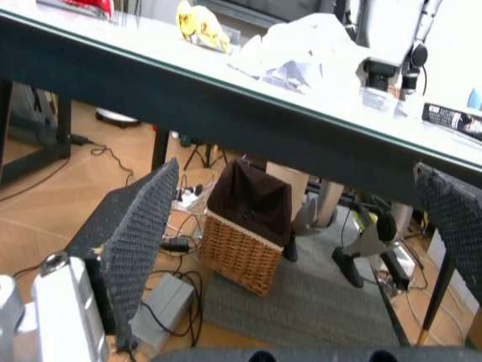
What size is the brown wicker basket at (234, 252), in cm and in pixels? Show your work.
Real span ≈ 29.1 cm
Opposite edges: (202, 237), (273, 272)
Span in the image = sqrt((273 - 202)^2 + (272 - 237)^2) = 79 px
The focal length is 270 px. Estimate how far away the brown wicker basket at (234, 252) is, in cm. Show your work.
Depth = focal length * real span / span in the image = 270 * 29.1 / 79 = 99.5 cm
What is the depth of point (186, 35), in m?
0.474
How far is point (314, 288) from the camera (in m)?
1.194
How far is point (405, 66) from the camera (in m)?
1.102
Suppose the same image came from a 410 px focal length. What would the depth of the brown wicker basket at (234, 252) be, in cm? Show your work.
Depth = focal length * real span / span in the image = 410 * 29.1 / 79 = 151.0 cm
